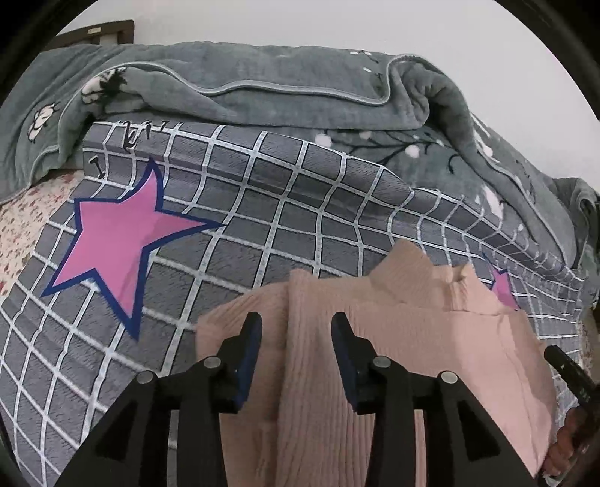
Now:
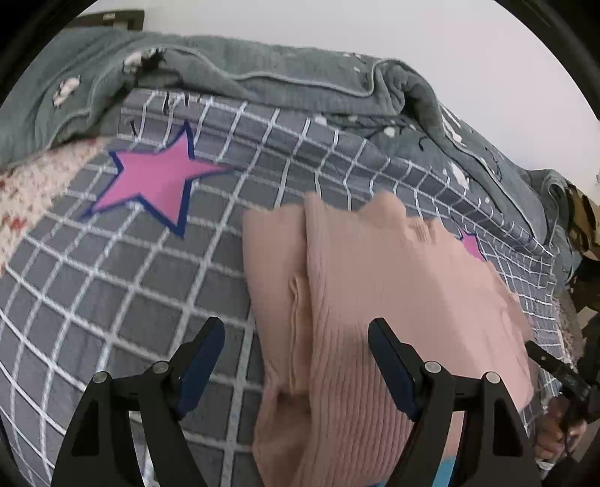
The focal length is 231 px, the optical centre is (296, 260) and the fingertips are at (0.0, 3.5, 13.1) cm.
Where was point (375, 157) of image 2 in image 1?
[394, 190]
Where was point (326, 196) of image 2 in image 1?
[330, 250]
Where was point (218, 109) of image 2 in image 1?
[186, 138]
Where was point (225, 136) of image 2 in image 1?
[198, 173]
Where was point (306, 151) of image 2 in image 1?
[304, 187]
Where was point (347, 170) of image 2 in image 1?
[359, 208]
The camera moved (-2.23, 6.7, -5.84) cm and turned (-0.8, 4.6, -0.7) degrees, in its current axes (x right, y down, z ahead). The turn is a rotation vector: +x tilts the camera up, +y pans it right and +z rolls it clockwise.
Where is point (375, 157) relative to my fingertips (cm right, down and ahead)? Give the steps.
Same point in image 1: (394, 190)
Lens distortion: too large to triangulate
Depth: about 29.1 cm
Right of the camera: about 11.2 cm
Down from the camera: about -14.6 cm
Offset = (right, down, depth) - fingertips = (11.2, -14.6, 29.1) - (0.0, 3.5, 13.1) = (11.2, -18.1, 16.0) cm
Between the fingers? no
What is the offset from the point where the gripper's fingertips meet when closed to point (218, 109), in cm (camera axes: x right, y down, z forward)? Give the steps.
Same point in image 1: (186, 138)
Lens distortion: significant, but it mostly cancels in the depth
With the camera's turn undone = (186, 138) rotated by (0.8, -4.6, 0.7) degrees = (163, 127)
Shift in x = 163 - 218 = -55 px
Pixels from centre = 163 - 296 = -133 px
Depth = (focal length * move right - pixels from centre * move ahead) / shift = (231 * (-2.23) - (-133) * (-5.84)) / (-55) = (-515.13 - 776.72) / (-55) = -1291.85 / (-55) = 23.5 cm
Right of the camera: about -10.0 cm
Down from the camera: about -19.3 cm
Offset = (right, down, depth) - fingertips = (-10.0, -19.3, 23.5) - (0.0, 3.5, 13.1) = (-10.0, -22.8, 10.4) cm
Between the fingers? no
